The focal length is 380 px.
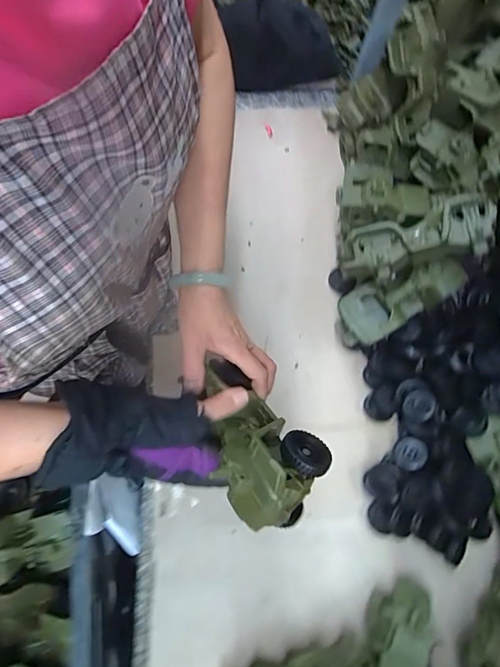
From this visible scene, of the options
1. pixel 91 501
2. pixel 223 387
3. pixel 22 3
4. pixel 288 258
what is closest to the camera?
pixel 22 3

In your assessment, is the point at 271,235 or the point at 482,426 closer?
the point at 482,426

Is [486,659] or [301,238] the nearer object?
[486,659]

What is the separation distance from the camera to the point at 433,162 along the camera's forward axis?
1.791 ft

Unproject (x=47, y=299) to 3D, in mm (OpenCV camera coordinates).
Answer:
(-112, -19, 208)

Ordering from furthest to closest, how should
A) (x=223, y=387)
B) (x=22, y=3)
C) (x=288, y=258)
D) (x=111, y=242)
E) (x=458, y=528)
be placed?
1. (x=288, y=258)
2. (x=458, y=528)
3. (x=223, y=387)
4. (x=111, y=242)
5. (x=22, y=3)

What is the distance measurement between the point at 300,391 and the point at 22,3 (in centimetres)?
51.0

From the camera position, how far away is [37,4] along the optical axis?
0.516ft

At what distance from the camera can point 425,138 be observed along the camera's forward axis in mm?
546

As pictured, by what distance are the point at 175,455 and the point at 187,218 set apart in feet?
0.74

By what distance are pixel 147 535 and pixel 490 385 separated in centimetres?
50.9

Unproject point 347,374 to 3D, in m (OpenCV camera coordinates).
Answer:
(0.149, 0.063, 0.587)

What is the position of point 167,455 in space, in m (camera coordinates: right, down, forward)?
(-0.070, 0.103, 0.321)

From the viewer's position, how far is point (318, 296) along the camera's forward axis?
618 mm

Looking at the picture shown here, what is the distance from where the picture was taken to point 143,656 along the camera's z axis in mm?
482

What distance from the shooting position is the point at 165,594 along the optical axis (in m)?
0.50

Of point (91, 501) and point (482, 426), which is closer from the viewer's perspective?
point (91, 501)

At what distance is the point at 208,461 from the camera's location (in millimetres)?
346

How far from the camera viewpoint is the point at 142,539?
1.726ft

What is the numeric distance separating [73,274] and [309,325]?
1.432ft

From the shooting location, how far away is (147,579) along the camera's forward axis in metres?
0.50

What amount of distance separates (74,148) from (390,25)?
632 millimetres

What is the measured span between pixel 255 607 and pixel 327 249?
21.11 inches
